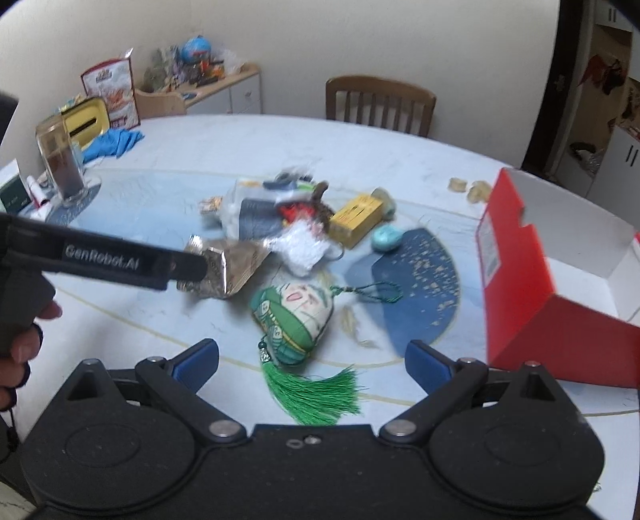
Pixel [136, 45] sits 655 millimetres from the camera.
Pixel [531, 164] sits 2296 millimetres from the camera.
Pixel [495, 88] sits 911 millimetres from the camera.
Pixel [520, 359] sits 213 millimetres from the camera.
